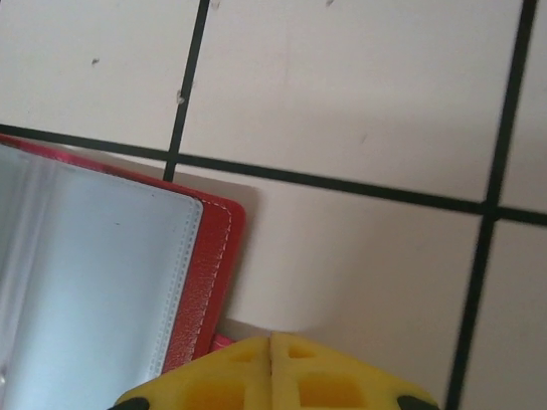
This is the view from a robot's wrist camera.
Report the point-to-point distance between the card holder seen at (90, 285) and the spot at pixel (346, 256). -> 8.6 centimeters
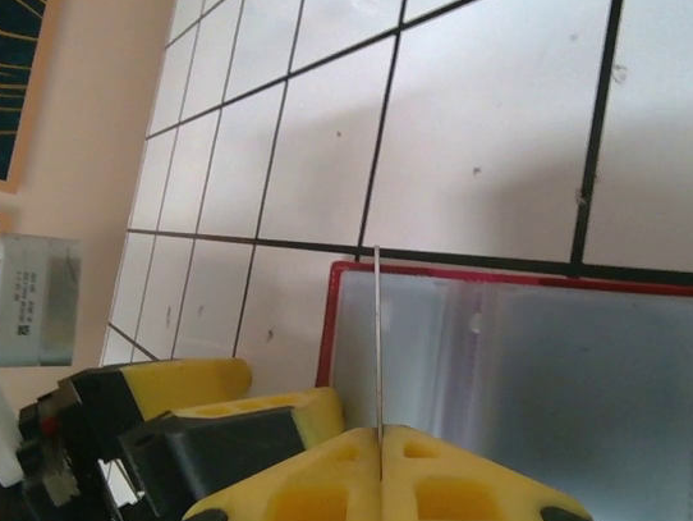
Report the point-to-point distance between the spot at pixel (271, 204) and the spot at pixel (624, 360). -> 21.0 centimeters
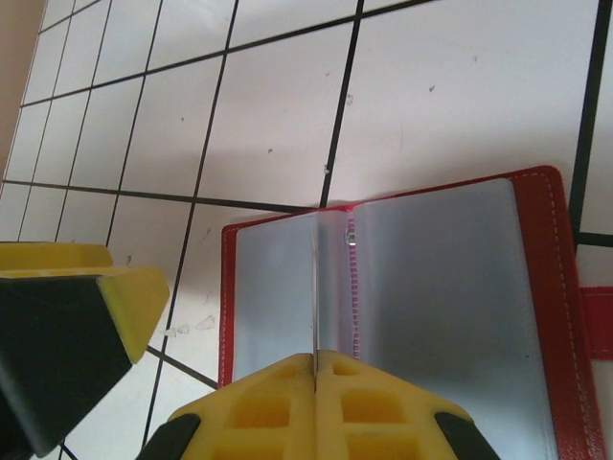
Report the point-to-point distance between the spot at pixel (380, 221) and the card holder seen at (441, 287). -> 3.6 centimeters
